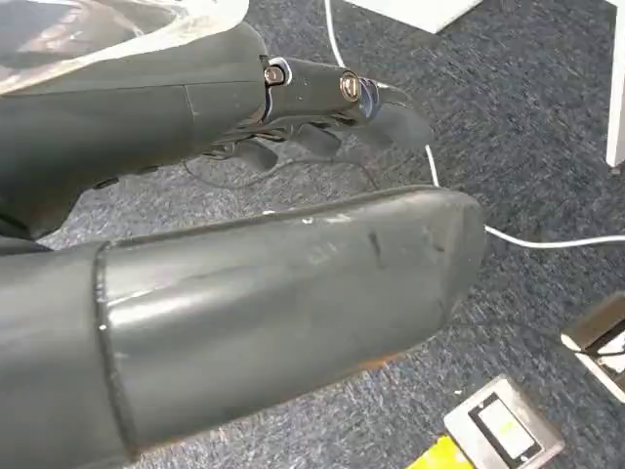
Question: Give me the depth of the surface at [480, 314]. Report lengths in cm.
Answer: 63 cm

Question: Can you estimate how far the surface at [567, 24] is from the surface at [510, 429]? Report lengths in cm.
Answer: 78 cm

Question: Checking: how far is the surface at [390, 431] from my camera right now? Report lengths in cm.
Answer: 60 cm

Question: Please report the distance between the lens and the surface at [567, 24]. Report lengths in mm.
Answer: 819 mm

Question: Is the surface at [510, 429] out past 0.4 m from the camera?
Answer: yes

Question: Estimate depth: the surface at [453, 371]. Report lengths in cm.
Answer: 61 cm

